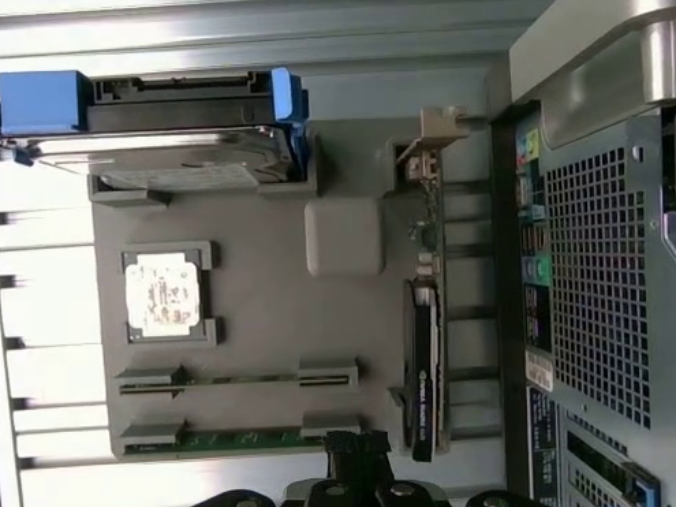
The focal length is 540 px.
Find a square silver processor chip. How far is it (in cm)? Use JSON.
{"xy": [161, 284], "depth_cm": 32.0}
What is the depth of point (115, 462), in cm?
35.2
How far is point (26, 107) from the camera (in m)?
0.18
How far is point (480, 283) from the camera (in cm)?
34.4
